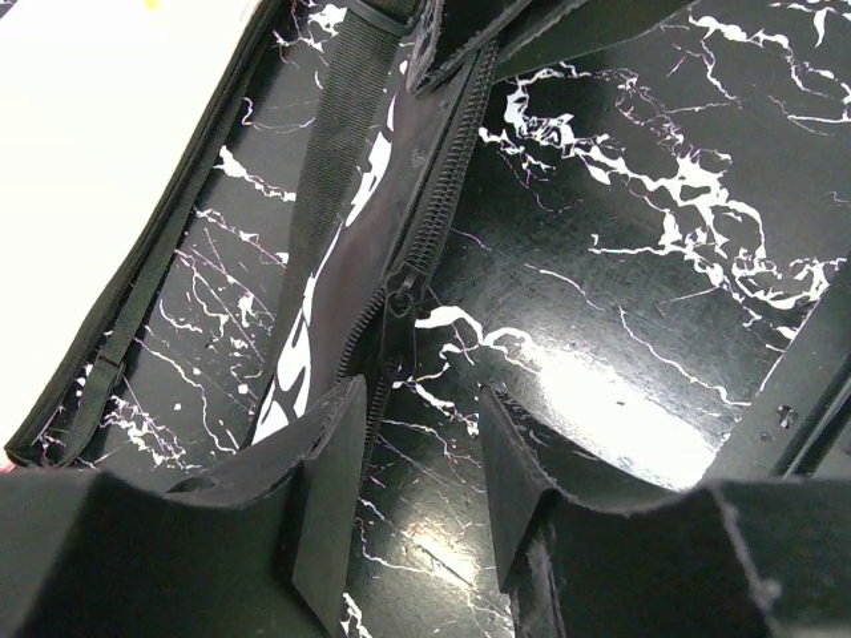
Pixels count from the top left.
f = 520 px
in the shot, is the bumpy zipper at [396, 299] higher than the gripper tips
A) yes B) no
A
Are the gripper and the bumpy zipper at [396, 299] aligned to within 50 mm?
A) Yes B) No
A
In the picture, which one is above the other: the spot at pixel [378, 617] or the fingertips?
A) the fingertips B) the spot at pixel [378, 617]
A
